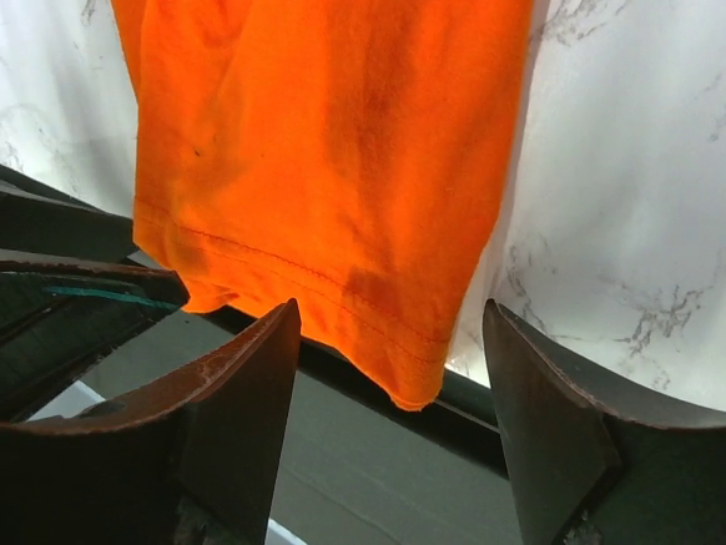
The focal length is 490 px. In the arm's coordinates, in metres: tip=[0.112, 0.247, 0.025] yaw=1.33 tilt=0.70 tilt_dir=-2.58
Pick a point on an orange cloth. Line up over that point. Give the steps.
Orange cloth: pixel (328, 90)
Going straight down, the gripper lands at: (395, 310)
Error right in the image ≈ -0.021 m
Error up in the image ≈ 0.065 m
Image right, in the arm's axes = (cos(yaw), sin(yaw)) = (cos(1.33), sin(1.33)) = (0.238, 0.971)
Image up, in the arm's axes = (-sin(yaw), cos(yaw)) = (-0.971, 0.238)
Move = error right × image right + error up × image up = -0.021 × (0.238, 0.971) + 0.065 × (-0.971, 0.238) = (-0.068, -0.005) m
Goal = tip + move = (0.112, 0.247) + (-0.068, -0.005) = (0.044, 0.242) m
Length of the move = √((-0.068)² + (-0.005)²) = 0.068 m
Lined up before moving (within 0.02 m)? 0.068 ≥ 0.02, so no
